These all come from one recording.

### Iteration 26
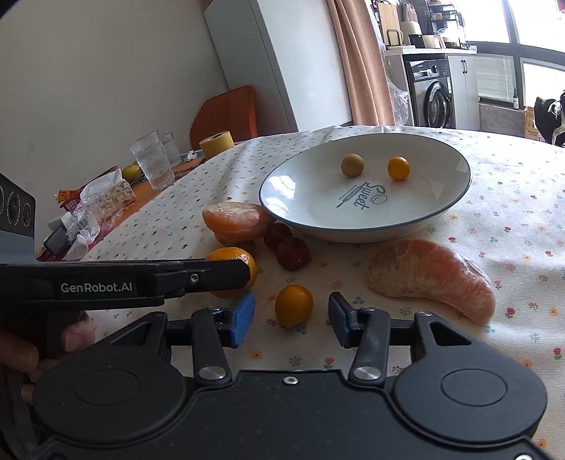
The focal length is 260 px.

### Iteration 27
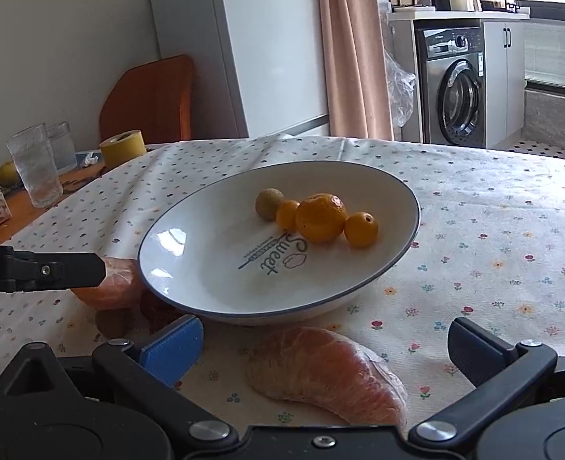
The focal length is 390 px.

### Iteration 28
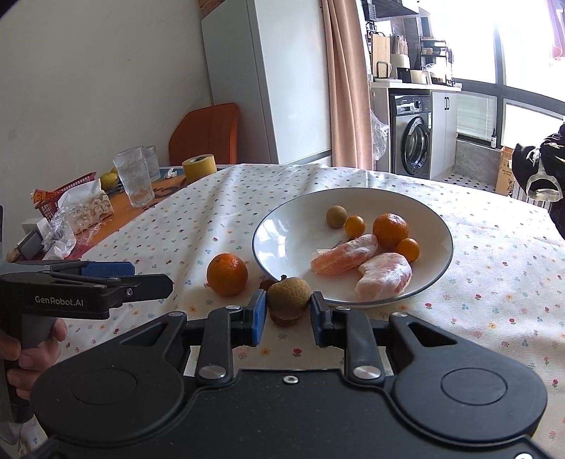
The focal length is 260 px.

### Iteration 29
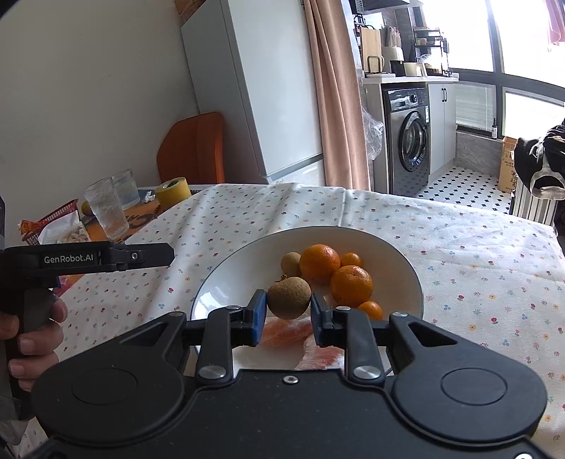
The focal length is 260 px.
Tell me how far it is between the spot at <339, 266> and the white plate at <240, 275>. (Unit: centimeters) I'd say 10.7 cm.
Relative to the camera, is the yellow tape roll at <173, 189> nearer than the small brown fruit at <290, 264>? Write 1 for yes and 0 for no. 0
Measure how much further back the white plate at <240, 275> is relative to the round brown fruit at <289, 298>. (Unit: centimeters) 15.6 cm farther.
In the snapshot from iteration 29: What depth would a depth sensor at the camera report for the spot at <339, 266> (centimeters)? The camera is 25.7 cm from the spot at <339, 266>.
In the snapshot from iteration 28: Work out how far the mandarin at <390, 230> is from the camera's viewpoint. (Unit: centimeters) The camera is 26.3 cm from the mandarin at <390, 230>.
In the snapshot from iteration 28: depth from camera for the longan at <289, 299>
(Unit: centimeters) Depth: 12.7 cm.
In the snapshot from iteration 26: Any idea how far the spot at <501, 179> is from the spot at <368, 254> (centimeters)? roughly 19.7 cm
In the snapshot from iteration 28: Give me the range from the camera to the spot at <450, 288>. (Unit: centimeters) 22.2 cm or so.
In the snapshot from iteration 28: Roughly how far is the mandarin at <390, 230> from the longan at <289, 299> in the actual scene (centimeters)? Estimated: 17.7 cm.
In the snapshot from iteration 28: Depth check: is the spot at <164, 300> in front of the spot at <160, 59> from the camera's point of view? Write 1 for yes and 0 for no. 1
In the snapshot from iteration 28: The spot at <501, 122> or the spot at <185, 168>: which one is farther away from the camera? The spot at <501, 122> lies farther out.
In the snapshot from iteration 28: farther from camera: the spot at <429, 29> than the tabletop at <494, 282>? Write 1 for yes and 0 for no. 1
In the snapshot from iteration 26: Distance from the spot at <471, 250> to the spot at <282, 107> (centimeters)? Around 102.0 cm, point to point.
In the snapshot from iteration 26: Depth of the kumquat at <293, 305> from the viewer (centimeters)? It's 15.4 cm away.
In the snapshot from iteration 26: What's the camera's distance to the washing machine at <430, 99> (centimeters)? Roughly 140.7 cm.
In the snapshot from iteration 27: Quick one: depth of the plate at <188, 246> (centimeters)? The depth is 31.2 cm.
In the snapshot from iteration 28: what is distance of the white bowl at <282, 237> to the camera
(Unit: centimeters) 30.4 cm from the camera.
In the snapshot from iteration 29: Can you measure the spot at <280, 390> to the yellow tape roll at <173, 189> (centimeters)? 56.8 cm or so.
